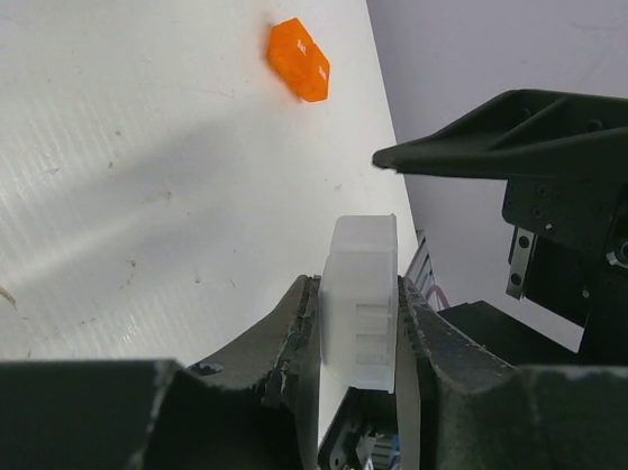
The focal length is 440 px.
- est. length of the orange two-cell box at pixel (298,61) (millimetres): 64
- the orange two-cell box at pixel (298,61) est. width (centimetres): 4.0
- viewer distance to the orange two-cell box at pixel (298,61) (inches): 13.0
